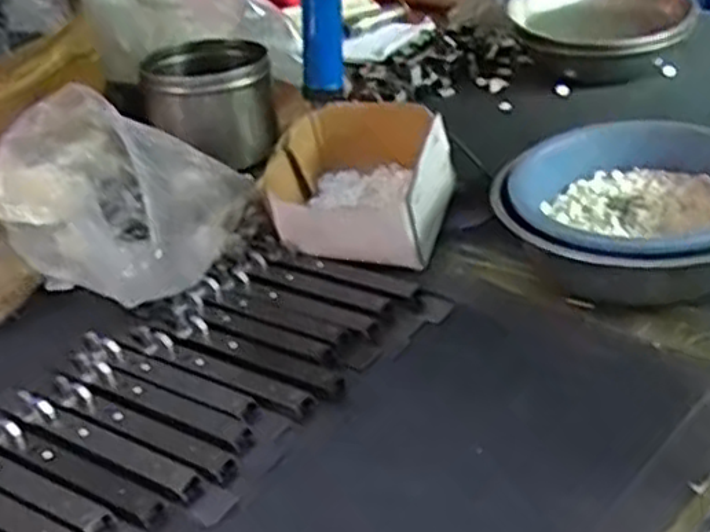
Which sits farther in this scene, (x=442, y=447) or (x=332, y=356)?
(x=332, y=356)

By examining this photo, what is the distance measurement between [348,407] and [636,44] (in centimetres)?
63.4

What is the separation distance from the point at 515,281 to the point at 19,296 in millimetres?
400

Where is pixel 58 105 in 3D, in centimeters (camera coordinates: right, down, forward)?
(-22.4, -12.2, 69.2)

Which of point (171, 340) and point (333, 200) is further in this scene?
point (333, 200)

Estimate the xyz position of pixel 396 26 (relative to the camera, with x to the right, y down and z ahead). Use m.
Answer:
(0.059, -0.334, 1.251)

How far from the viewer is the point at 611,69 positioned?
3.309 feet

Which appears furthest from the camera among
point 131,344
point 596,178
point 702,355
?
point 596,178

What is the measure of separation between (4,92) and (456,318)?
18.29 inches

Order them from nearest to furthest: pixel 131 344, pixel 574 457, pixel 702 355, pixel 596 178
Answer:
pixel 574 457, pixel 702 355, pixel 131 344, pixel 596 178

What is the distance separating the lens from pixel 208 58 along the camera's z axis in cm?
91.7

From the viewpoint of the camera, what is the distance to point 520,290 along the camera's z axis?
0.698m

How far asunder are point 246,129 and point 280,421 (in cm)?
43.4

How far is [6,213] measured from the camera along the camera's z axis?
72.5 centimetres

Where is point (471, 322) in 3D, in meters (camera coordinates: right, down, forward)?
(0.087, 0.042, 0.669)

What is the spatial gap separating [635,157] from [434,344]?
26.4cm

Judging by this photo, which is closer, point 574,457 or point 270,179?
point 574,457

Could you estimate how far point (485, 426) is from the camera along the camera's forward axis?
574 millimetres

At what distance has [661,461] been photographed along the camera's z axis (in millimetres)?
524

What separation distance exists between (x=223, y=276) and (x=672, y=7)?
24.74 inches

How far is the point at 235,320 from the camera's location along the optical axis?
689mm

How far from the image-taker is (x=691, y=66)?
1.001 meters

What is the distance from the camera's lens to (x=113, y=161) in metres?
0.806
